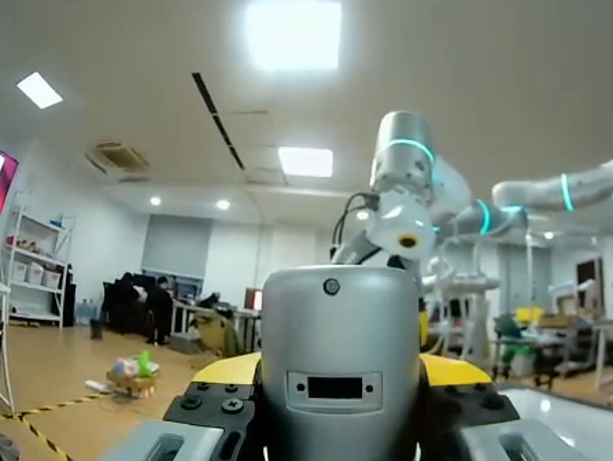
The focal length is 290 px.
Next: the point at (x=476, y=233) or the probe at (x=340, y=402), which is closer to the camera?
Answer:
The probe at (x=340, y=402)
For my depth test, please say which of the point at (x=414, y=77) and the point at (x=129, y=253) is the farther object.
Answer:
The point at (x=129, y=253)
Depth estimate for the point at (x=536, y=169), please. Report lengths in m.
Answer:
2.59 metres
